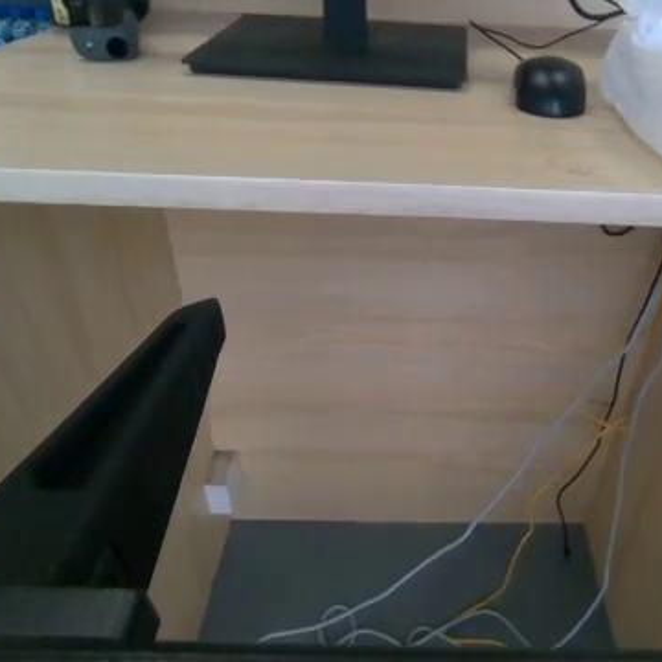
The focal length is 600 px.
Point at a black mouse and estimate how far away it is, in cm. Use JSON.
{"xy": [550, 76], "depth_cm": 41.1}
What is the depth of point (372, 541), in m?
1.12
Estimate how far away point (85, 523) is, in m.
0.07
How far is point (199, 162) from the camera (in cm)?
32.2
